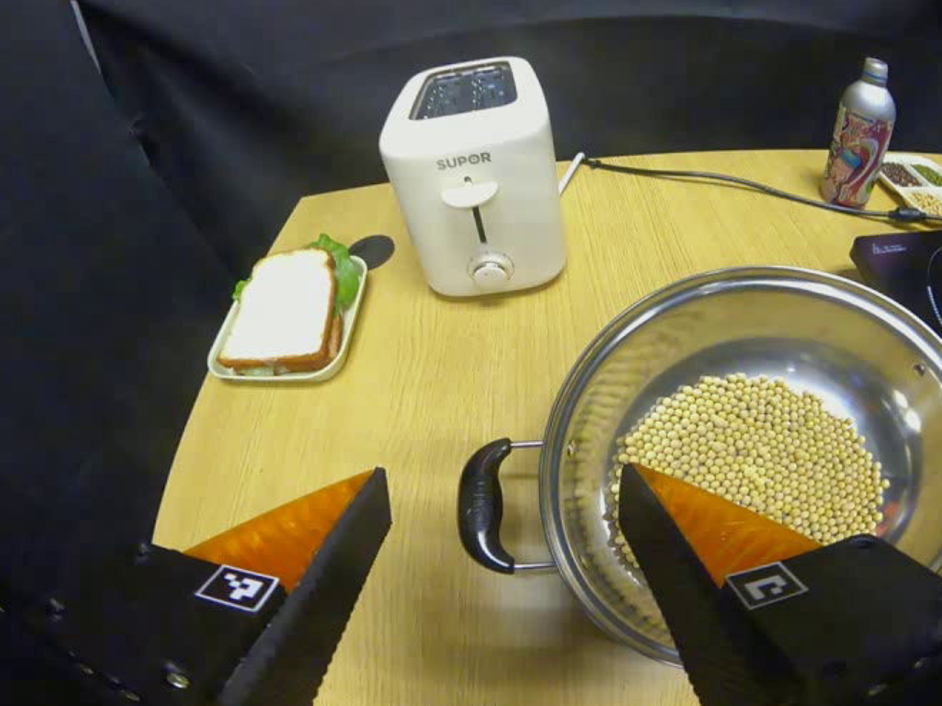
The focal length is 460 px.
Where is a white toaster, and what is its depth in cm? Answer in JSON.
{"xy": [466, 132], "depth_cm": 27.8}
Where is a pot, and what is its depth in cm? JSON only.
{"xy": [759, 320], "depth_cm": 25.9}
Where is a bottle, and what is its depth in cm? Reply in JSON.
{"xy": [866, 106], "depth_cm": 29.5}
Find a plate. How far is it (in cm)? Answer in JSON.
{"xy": [219, 370], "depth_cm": 32.7}
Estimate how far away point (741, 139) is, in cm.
53.0
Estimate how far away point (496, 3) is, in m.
0.420
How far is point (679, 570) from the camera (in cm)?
8.5
